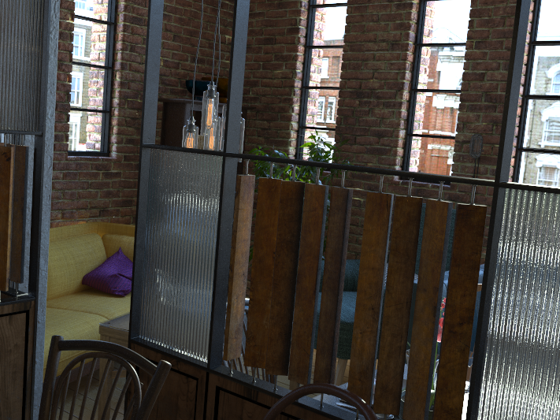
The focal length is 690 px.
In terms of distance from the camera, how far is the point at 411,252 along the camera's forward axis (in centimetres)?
156

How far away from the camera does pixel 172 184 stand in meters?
2.00

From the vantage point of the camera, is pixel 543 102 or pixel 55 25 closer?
pixel 55 25

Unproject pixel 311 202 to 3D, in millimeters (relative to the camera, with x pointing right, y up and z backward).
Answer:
(76, 17, -1696)

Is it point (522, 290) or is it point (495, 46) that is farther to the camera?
point (495, 46)

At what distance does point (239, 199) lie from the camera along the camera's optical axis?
181 cm

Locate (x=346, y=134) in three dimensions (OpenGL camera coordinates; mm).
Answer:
(480, 554, -5120)

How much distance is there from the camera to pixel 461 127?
4592 mm

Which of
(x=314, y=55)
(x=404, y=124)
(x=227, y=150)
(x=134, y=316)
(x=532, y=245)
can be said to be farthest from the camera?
(x=314, y=55)

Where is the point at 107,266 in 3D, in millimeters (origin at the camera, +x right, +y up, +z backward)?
(-1115, -367, -4433)

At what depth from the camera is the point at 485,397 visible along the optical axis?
1.47 m

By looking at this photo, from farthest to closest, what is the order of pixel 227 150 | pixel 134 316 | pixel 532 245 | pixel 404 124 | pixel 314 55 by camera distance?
pixel 314 55 > pixel 404 124 > pixel 134 316 > pixel 227 150 > pixel 532 245

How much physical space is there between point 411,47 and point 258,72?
1.30m

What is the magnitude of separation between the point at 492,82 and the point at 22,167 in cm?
311

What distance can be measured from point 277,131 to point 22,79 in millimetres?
3275

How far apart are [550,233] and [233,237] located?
2.57 feet

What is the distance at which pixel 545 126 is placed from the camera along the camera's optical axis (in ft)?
15.0

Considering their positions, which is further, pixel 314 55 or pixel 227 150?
pixel 314 55

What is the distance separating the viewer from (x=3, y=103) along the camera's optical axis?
2.28m

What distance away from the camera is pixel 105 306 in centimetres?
406

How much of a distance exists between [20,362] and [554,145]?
353cm

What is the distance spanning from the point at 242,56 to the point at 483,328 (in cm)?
92

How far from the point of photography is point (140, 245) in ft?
6.82
